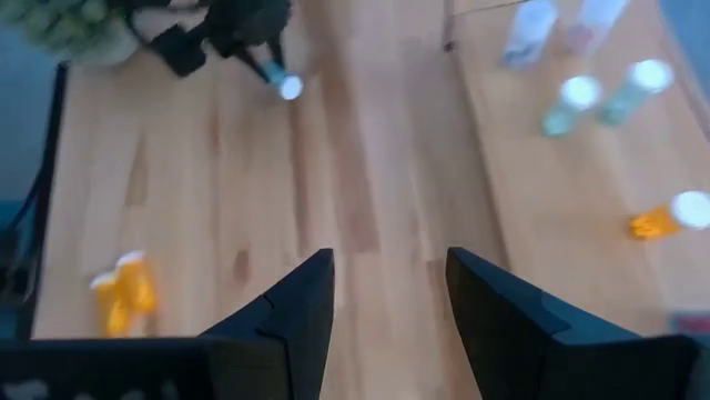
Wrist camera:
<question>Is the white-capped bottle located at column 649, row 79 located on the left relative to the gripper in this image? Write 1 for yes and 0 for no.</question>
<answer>0</answer>
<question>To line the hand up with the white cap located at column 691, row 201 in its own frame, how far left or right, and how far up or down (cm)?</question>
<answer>It's 22.1 cm to the right and 3.3 cm down.</answer>
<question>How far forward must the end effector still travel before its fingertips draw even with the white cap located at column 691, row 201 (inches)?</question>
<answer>Around 5.4 in to go.</answer>
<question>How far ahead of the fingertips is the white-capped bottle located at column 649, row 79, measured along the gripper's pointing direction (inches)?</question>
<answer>7.9 in more.</answer>
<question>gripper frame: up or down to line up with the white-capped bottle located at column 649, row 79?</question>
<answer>It's up in the gripper's frame.</answer>
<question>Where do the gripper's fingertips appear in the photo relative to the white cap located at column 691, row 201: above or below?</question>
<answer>The gripper's fingertips appear below the white cap located at column 691, row 201 in the photo.</answer>
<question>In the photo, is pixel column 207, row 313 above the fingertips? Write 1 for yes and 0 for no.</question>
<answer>0.</answer>
